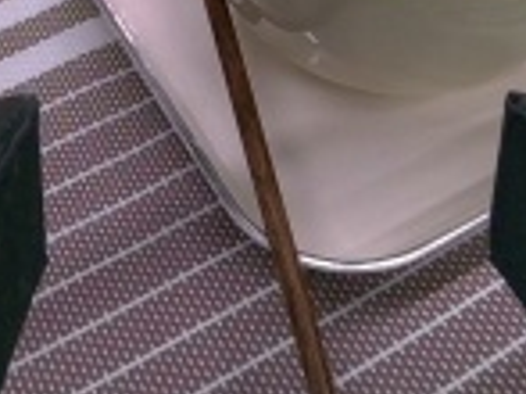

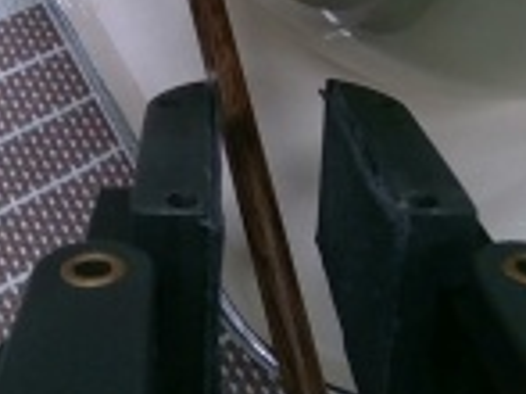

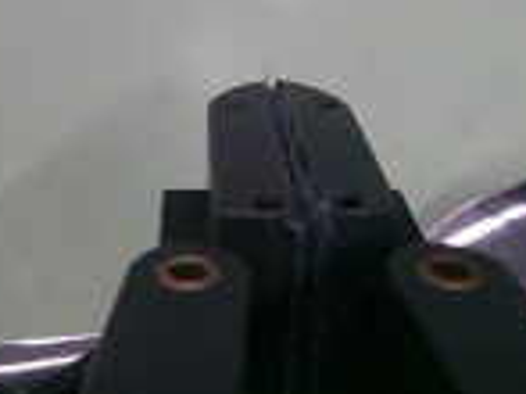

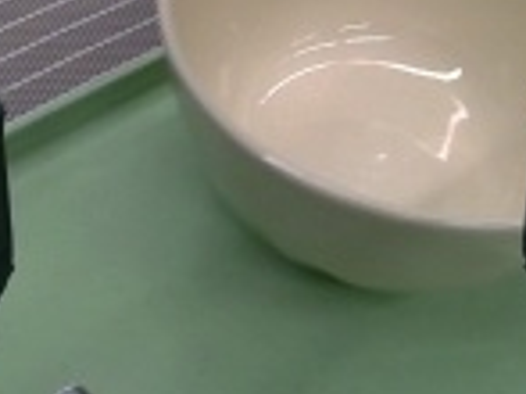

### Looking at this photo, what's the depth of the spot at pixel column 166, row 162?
8.8 inches

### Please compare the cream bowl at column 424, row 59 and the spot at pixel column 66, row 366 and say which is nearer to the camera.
the spot at pixel column 66, row 366

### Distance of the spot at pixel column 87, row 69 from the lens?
9.6 inches

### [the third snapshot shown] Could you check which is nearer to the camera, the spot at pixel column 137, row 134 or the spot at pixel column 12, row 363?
the spot at pixel column 12, row 363

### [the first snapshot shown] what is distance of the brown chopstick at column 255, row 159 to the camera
6.9 inches

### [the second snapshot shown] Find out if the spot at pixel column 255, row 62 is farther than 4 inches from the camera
yes

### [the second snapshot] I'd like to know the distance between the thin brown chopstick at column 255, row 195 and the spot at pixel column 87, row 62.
2.2 inches

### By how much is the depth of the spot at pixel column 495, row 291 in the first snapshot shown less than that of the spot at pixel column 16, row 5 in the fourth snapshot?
2.9 inches

